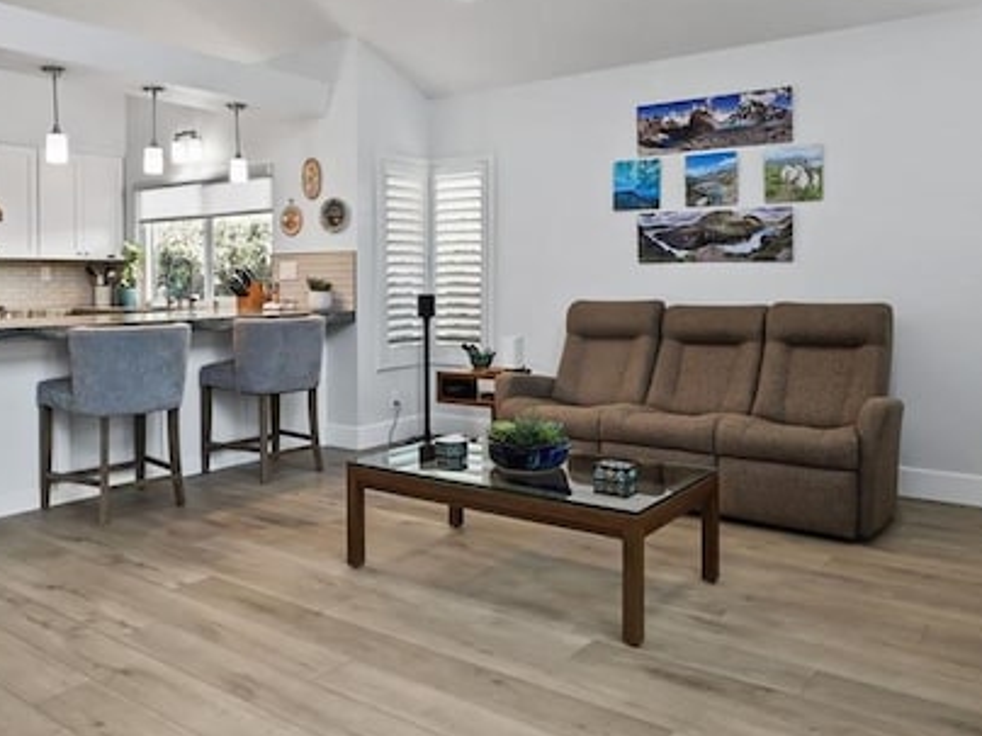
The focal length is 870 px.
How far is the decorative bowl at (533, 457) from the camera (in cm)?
339.6
